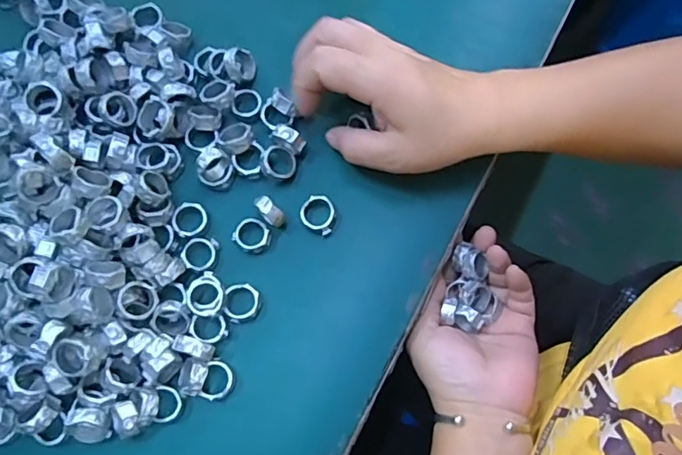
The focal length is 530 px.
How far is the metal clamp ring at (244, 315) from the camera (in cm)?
32.1
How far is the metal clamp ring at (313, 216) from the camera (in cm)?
33.9
